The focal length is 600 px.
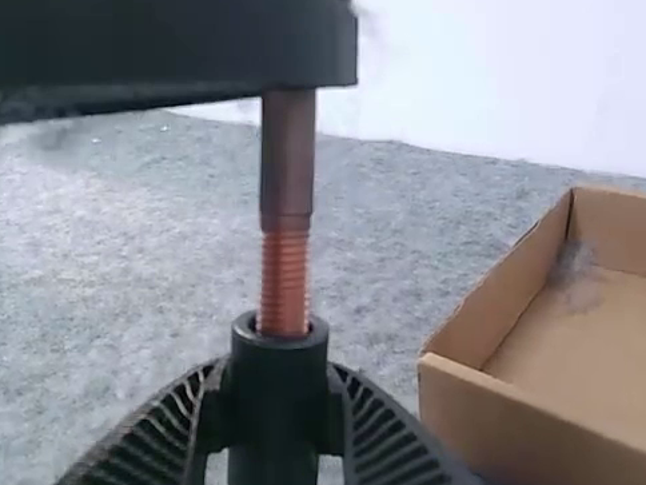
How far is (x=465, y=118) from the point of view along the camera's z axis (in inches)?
18.29

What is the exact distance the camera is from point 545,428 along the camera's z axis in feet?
0.55

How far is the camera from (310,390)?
111 mm

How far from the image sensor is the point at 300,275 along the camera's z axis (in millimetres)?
110

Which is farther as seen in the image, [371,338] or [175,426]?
[371,338]

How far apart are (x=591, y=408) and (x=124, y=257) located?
0.861ft

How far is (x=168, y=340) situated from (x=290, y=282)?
0.18m

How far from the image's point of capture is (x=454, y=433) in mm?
193

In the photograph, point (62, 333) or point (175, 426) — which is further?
point (62, 333)

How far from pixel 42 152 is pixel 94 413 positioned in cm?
39.8

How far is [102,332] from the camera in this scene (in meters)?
0.29

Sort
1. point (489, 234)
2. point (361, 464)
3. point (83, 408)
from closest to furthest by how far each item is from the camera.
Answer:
point (361, 464), point (83, 408), point (489, 234)

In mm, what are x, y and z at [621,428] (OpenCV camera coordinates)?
(77, 48, 156)

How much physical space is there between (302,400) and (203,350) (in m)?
0.17

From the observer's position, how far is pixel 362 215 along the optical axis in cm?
38.6

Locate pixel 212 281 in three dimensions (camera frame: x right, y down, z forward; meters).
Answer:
(-0.060, 0.021, 0.324)

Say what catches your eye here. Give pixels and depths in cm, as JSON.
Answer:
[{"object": "sleeve", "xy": [274, 456], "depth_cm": 11.1}]

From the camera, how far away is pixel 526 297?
268 mm
